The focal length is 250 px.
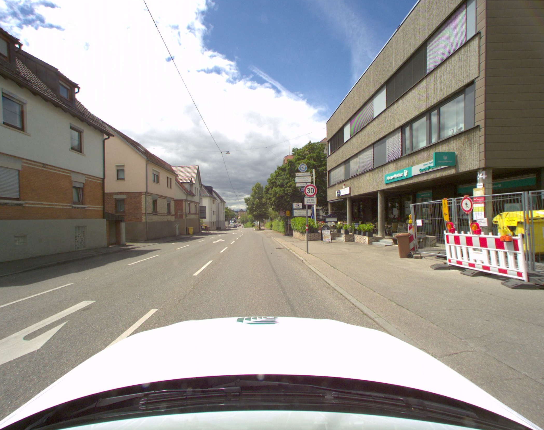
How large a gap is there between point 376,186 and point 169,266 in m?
12.9

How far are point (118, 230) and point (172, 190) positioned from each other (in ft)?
40.9

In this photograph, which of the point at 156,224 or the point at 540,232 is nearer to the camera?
the point at 540,232

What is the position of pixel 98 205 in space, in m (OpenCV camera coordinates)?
(-11.25, -0.61, 15.60)

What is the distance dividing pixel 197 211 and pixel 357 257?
1459 inches

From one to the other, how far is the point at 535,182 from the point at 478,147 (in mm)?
2496

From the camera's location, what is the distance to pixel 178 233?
1273 inches

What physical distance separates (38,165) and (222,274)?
1092 centimetres

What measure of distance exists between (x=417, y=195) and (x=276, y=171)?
681 inches

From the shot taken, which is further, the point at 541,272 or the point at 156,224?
the point at 156,224

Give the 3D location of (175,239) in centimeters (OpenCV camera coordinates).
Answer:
(-1010, 248, 2537)

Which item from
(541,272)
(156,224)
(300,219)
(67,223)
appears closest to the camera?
(541,272)

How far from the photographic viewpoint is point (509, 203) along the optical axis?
1045 cm

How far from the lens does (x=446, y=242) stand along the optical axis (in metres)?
7.97

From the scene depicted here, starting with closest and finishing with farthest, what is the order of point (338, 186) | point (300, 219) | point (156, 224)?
point (300, 219)
point (338, 186)
point (156, 224)

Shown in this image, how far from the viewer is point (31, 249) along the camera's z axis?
34.2 feet

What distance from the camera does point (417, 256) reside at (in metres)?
9.59

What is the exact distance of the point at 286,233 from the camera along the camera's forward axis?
104 ft

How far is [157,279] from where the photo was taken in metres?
6.89

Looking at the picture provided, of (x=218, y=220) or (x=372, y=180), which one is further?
(x=218, y=220)

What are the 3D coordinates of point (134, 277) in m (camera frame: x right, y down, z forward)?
(-4.12, 1.82, 7.19)

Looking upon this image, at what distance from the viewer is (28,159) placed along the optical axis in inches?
415

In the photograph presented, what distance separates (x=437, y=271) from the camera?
7504 millimetres
